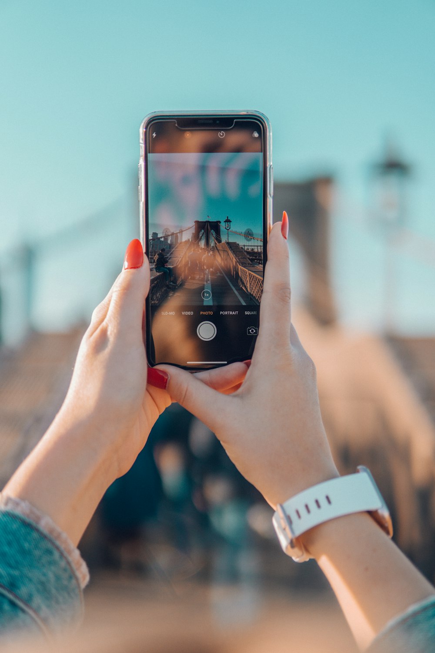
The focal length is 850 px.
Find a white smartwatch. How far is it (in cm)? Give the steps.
Position in the image: (328, 509)
Opposite edges: (274, 529), (377, 489)
Size in the image = sqrt((377 - 274)^2 + (529 - 489)^2) = 110 px
Actual size: about 5.4 cm
Distance from the camera = focal length * actual size / size in the image = 850 * 5.4 / 110 = 41.7 cm
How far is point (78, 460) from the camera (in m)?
0.43
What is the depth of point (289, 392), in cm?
46.0
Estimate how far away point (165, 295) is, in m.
0.53
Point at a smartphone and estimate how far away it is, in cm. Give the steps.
Position in the image: (203, 232)
Opposite edges: (198, 369), (207, 113)
Size in the image = sqrt((207 - 198)^2 + (369 - 113)^2) = 256 px
Actual size: about 16.0 cm
Distance from the camera = focal length * actual size / size in the image = 850 * 16.0 / 256 = 53.1 cm
